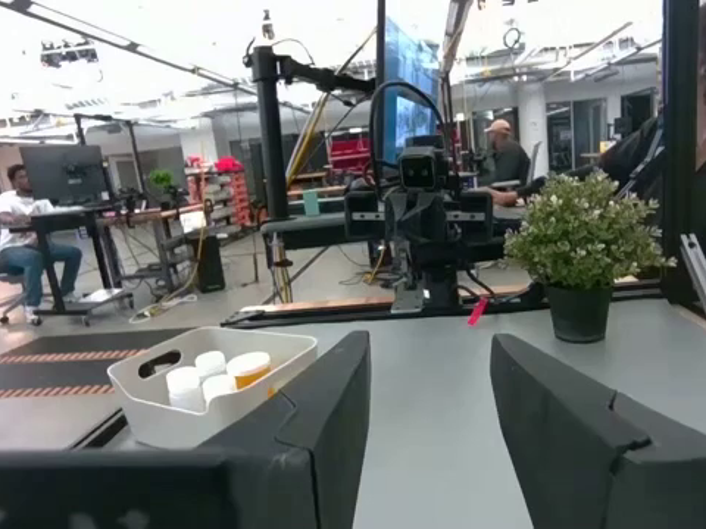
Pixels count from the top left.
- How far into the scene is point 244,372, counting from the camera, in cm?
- It's roughly 46.5 cm from the lens.
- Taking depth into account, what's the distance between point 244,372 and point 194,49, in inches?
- approx 162.1 in
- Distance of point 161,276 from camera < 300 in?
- Yes
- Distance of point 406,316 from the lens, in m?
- I'd say 0.626 m.
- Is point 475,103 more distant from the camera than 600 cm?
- No
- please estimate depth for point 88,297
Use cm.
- The depth is 348.3 cm.
